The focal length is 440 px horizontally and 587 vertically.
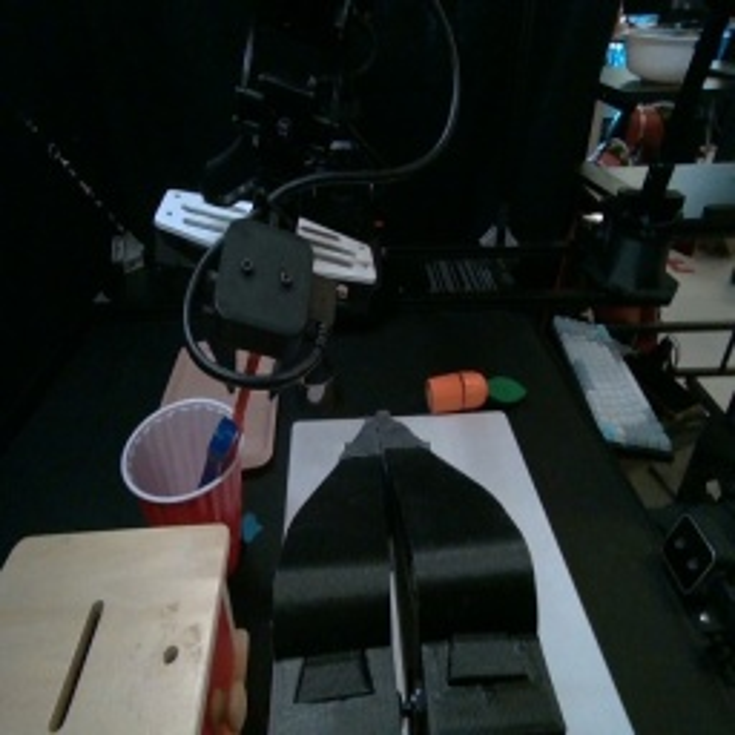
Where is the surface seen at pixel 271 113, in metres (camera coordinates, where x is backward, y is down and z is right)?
(-0.296, -0.132, -0.065)

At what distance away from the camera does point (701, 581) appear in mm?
401

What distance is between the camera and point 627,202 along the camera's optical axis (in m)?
0.755

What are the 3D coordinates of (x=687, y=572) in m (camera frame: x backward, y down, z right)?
(-0.417, 0.141, 0.304)

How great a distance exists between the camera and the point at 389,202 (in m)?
0.966

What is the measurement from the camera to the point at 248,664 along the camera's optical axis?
0.383 m

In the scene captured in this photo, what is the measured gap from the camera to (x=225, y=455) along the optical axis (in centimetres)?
38.6

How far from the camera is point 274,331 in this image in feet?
0.725

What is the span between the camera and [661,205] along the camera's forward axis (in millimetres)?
727

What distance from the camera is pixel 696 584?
406mm

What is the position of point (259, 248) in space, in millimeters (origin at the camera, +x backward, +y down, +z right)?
(-227, -49, -56)

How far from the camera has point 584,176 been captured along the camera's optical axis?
3.107 feet
